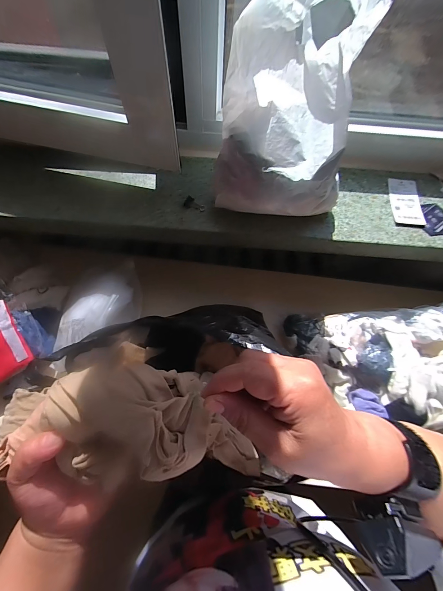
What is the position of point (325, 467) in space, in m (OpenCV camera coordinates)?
(0.069, 0.115, 0.177)

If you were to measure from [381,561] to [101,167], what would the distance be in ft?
1.992

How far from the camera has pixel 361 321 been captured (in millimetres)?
470

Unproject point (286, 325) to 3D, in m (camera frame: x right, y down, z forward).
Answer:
(0.125, 0.057, 0.515)

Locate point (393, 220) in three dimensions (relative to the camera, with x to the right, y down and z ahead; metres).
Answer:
(0.303, -0.132, 0.468)

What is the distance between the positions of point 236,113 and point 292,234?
19.5 centimetres

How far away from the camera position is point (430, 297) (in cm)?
56.5

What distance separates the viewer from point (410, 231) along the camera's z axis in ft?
1.513

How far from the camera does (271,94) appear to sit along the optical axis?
0.324m

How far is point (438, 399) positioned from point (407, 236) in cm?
27.0

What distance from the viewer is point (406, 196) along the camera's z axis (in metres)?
0.490

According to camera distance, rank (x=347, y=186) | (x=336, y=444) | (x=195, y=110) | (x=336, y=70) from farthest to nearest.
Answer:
(x=347, y=186) → (x=195, y=110) → (x=336, y=70) → (x=336, y=444)

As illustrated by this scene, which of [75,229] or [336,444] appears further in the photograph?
[75,229]

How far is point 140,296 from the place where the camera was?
1.704ft

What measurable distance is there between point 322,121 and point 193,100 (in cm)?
22.5

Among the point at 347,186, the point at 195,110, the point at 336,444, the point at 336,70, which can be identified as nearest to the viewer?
the point at 336,444

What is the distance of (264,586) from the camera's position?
0.190m

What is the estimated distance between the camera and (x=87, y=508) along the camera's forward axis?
0.748 ft

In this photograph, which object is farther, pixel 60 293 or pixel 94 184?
pixel 60 293

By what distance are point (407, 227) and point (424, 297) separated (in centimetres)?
19.3

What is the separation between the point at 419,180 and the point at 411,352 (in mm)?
335

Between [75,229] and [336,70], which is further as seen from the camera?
[75,229]

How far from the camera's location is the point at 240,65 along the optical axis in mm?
320
